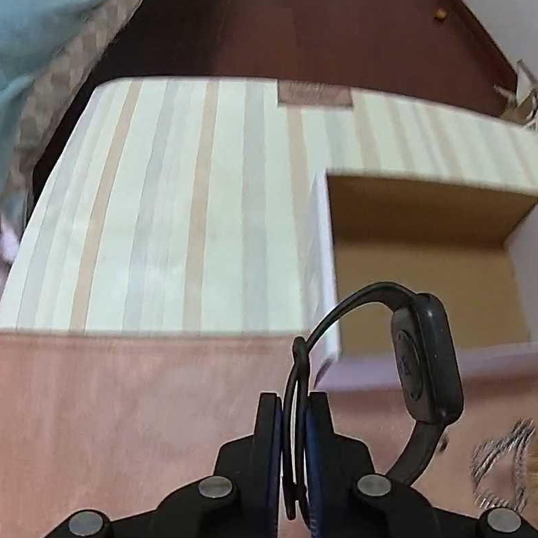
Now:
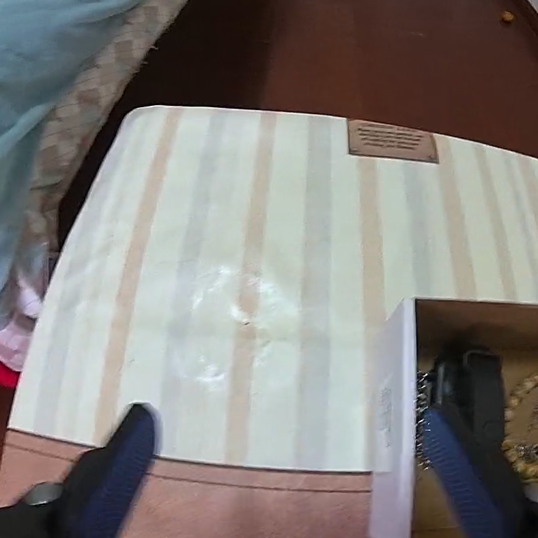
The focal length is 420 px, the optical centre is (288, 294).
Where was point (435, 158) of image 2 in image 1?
[350, 104]
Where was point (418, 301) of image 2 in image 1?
[329, 175]
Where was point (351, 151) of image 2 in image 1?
[281, 102]
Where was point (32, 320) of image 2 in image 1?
[9, 263]
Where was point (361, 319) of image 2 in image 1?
[292, 217]
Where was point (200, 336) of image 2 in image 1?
[160, 235]
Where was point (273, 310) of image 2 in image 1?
[220, 214]
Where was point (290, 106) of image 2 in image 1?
hidden
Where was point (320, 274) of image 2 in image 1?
[257, 186]
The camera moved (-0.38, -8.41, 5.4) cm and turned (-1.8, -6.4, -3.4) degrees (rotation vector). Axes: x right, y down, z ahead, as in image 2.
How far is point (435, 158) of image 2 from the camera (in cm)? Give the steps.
Same point in image 1: (350, 104)
Lens distortion: too large to triangulate
Estimated depth ~ 31.4 cm
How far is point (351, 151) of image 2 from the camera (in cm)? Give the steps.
Same point in image 1: (281, 102)
Lens distortion: too large to triangulate
Estimated depth ~ 31.5 cm
